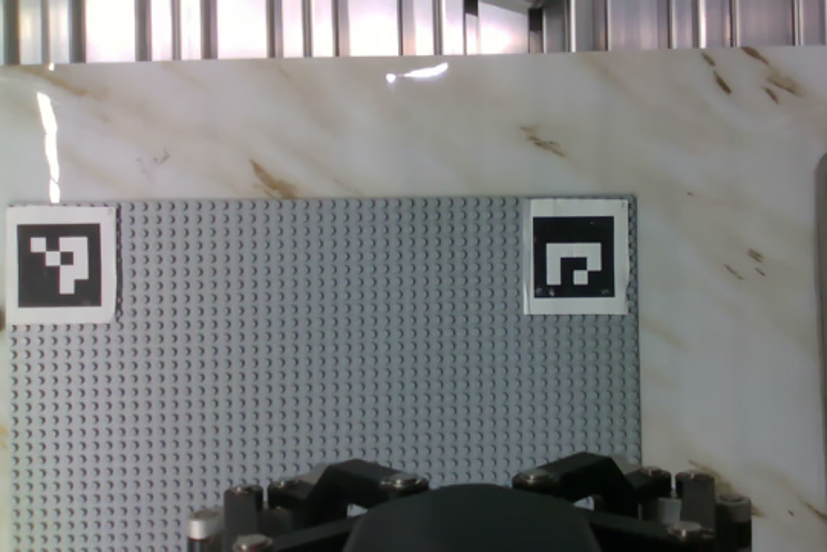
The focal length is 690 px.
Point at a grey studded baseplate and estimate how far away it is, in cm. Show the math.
Pixel: (322, 338)
Edges: (13, 377), (637, 370)
Apparent span = sqrt((637 - 13)^2 + (377 - 370)^2) = 624 px
True span: about 37.8 cm
Distance from the camera = focal length * true span / apparent span = 690 * 37.8 / 624 = 41.8 cm
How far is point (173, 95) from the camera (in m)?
0.423
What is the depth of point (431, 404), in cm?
42.1
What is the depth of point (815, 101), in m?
0.429
